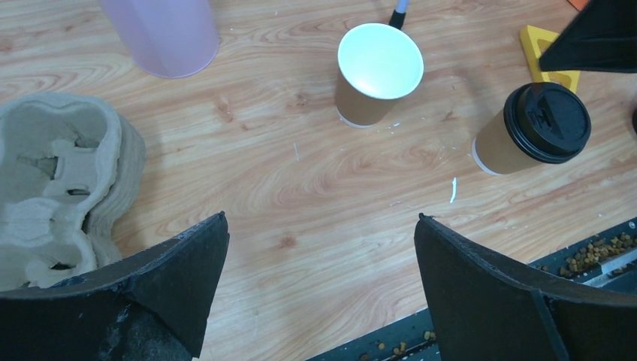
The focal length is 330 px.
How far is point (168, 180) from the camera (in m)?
0.35
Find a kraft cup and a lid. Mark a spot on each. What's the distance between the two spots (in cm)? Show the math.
Kraft cup: pixel (381, 63), depth ≈ 32.3 cm
Lid: pixel (551, 116), depth ≈ 32.4 cm
Difference across the image ≈ 18.0 cm
Depth difference = 32.4 − 32.3 = 0.1 cm
Total distance = √(difference across the image² + depth difference²) = √(18.0² + 0.1²) = 18.0 cm
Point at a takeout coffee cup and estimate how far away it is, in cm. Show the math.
Position in the image: (536, 134)
Opposite edges: (521, 87), (537, 165)
Apparent span = √((537 − 521)² + (165 − 87)²) = 80 px
True span ≈ 8.2 cm
Depth = focal length × true span ÷ apparent span = 330 × 8.2 ÷ 80 = 33.8 cm
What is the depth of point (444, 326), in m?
0.11
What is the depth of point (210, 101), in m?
0.38
